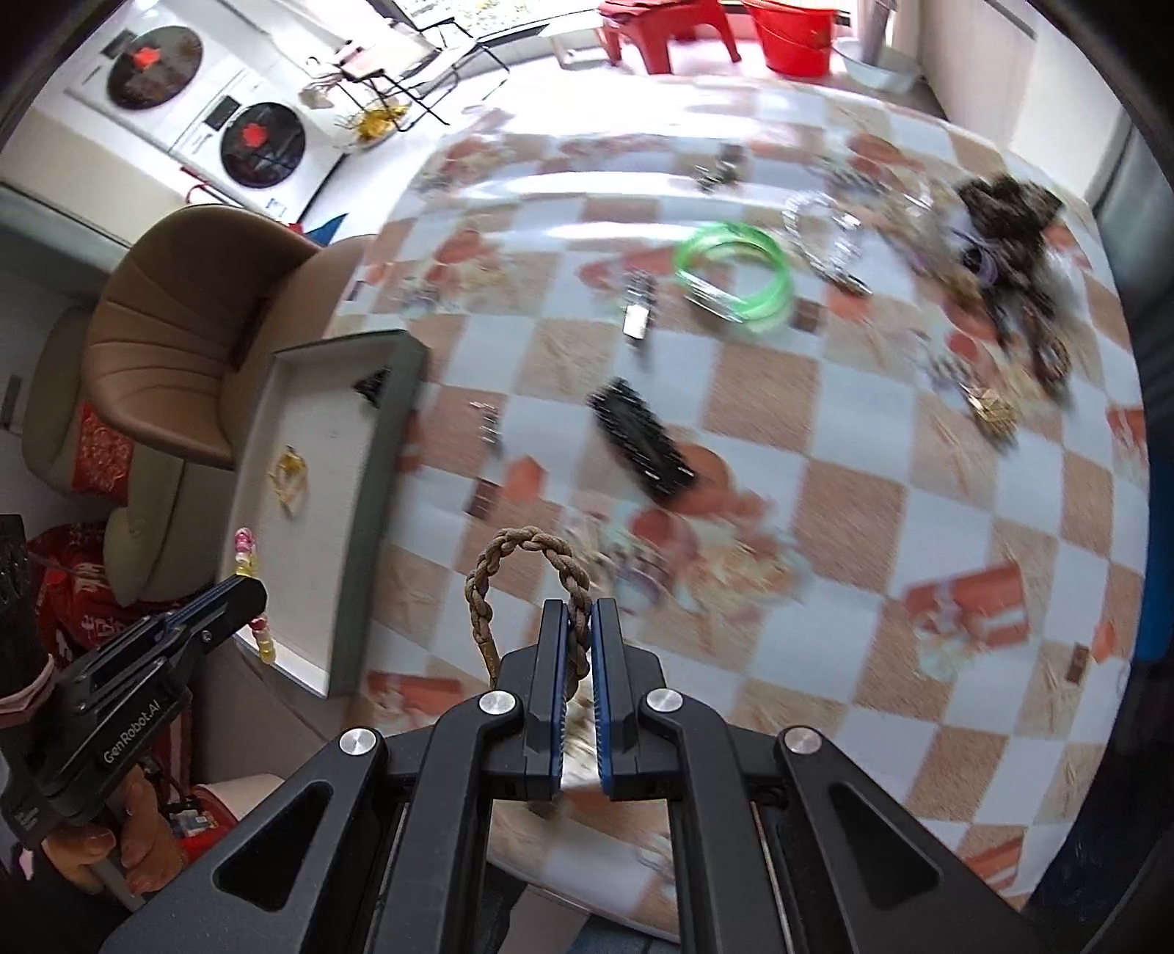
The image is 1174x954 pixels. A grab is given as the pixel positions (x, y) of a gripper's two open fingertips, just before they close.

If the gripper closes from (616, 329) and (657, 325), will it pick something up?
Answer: Yes

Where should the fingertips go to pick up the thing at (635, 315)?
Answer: [[613, 325], [660, 323]]

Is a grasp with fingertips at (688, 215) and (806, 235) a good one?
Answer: No

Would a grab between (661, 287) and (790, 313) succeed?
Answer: No

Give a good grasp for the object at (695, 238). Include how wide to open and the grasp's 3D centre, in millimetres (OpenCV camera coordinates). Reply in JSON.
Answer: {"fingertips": [[671, 286], [776, 238]], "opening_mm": 89, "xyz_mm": [104, -166, 268]}

